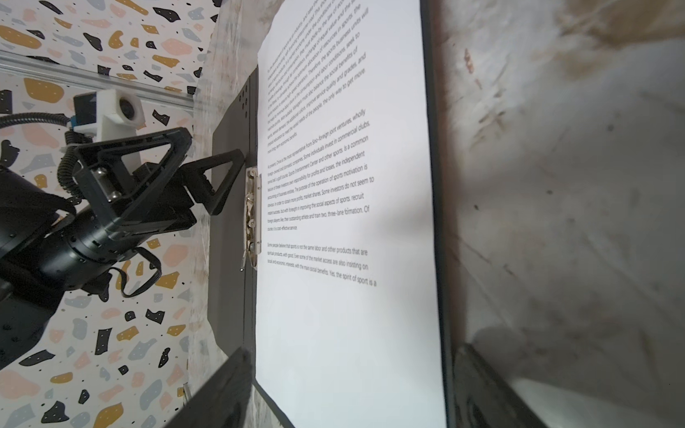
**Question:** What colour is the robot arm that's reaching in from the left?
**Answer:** Mostly black

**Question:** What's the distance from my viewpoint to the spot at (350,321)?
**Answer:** about 14.7 cm

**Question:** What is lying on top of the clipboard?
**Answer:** Printed sheets of paper

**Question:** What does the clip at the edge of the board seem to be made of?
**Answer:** It seems to be made of shiny metal.

